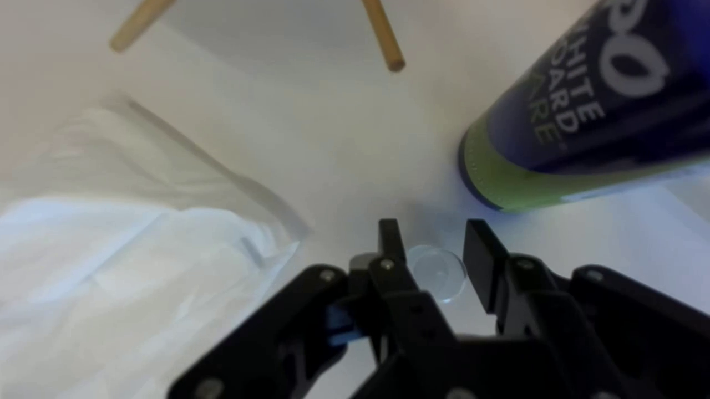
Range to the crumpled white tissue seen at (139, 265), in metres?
Approx. 0.181 m.
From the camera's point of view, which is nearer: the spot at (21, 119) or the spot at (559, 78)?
The spot at (559, 78).
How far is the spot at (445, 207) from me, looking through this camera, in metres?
Approx. 0.199 m.
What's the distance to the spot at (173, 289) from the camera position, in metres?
Approx. 0.183 m.
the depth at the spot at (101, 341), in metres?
Approx. 0.180 m.
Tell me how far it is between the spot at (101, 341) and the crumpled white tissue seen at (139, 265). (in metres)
Approx. 0.038 m.
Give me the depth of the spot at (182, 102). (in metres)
Approx. 0.201 m.
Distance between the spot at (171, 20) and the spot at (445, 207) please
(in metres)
Approx. 0.167 m.
